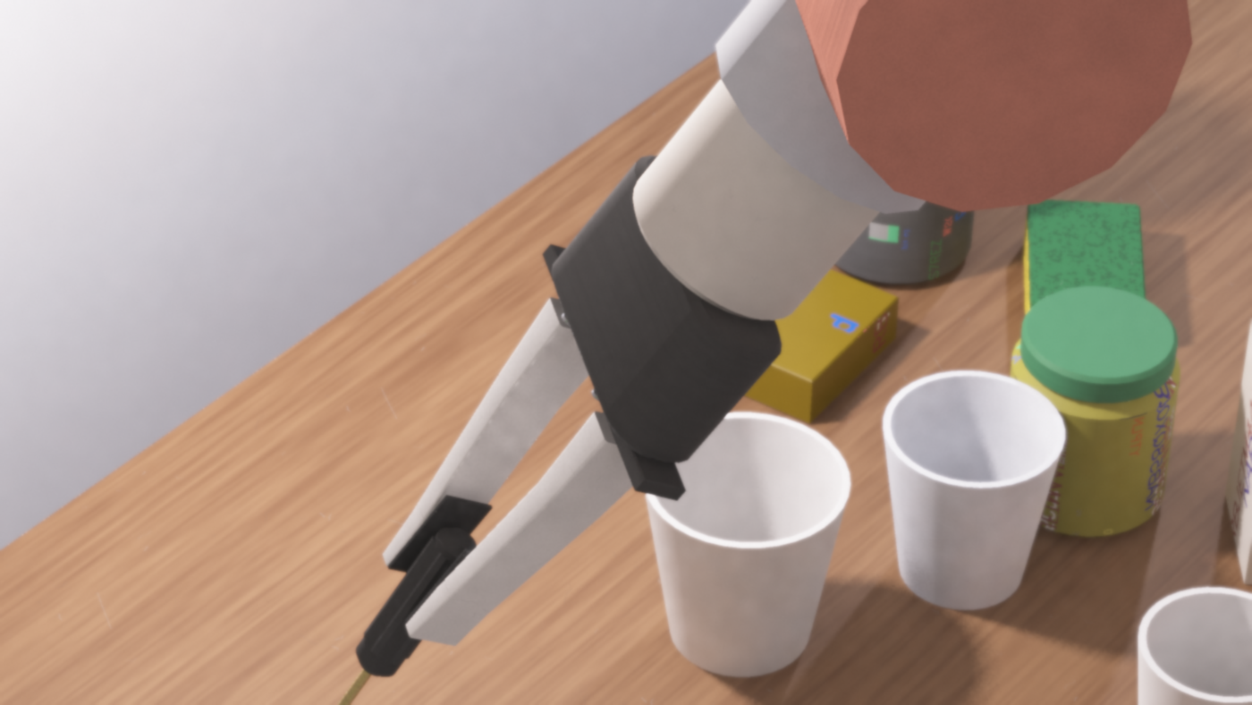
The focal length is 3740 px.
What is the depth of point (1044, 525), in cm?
171.2
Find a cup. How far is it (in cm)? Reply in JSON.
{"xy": [749, 584], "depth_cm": 159.4}
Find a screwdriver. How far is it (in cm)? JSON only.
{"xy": [391, 622], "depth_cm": 127.2}
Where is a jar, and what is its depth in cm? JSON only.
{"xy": [1103, 404], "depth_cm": 166.6}
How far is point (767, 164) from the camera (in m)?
1.13
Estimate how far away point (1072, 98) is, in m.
1.09
